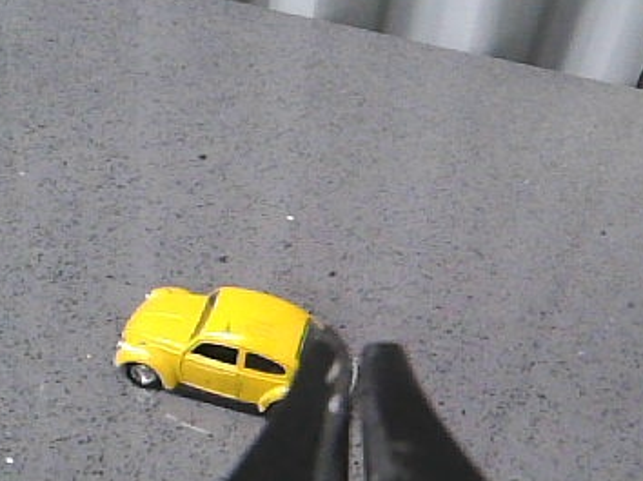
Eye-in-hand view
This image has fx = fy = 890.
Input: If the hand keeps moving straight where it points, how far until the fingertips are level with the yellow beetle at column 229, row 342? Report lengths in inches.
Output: 9
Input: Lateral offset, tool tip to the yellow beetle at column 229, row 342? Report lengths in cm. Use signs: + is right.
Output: -5
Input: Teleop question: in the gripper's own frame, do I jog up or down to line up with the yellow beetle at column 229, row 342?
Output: down
